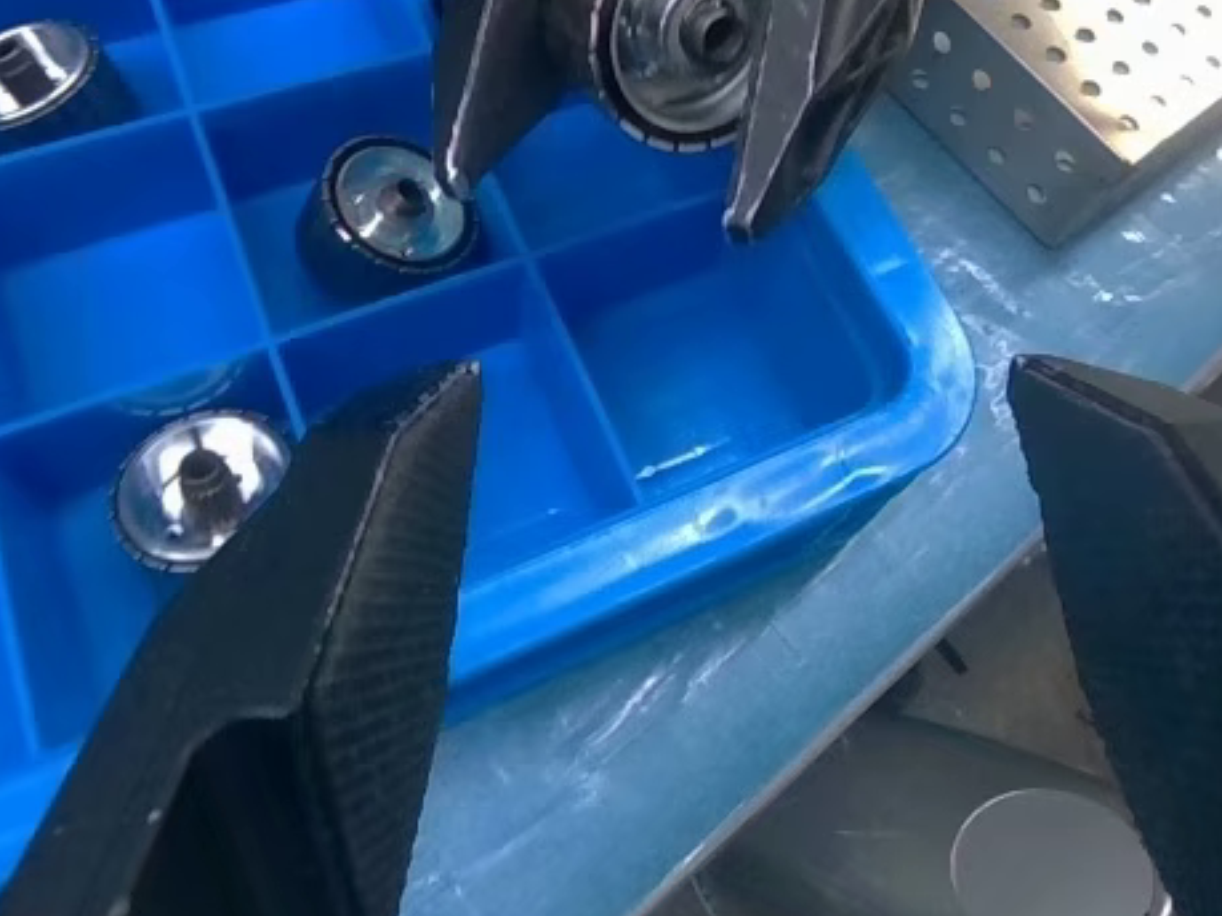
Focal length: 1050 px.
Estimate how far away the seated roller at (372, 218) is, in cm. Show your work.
True size ≈ 3.1 cm
Endpoints: (326, 167), (426, 277)
Size in the image = √((426 - 326)² + (277 - 167)²) = 149 px
Distance = focal length × true size / size in the image = 1050 × 3.1 / 149 = 21.8 cm
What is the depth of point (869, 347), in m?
0.199
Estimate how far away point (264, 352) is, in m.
0.192
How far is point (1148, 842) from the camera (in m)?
0.079
